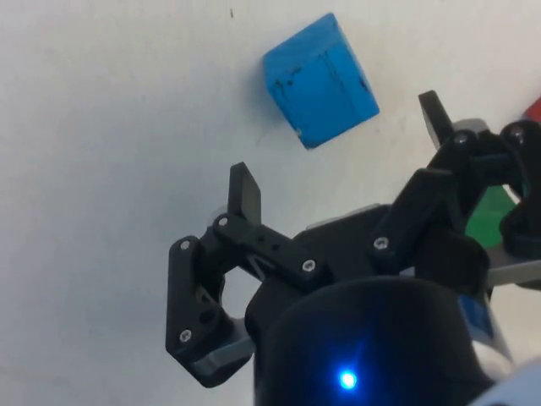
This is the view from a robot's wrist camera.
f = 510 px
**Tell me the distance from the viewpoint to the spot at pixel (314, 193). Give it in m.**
In camera coordinates, the spot at pixel (314, 193) has a depth of 0.389 m.

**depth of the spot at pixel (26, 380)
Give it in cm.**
The spot at pixel (26, 380) appears at a camera distance of 51.2 cm.

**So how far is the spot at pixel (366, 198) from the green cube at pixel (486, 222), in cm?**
The Euclidean distance from the spot at pixel (366, 198) to the green cube at pixel (486, 222) measures 8.6 cm.

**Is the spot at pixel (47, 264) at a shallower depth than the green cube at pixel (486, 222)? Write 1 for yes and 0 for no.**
0

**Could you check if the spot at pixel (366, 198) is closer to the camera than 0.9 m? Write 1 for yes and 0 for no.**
1

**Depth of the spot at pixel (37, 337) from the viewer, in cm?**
From where the picture was taken, the spot at pixel (37, 337) is about 47.8 cm away.

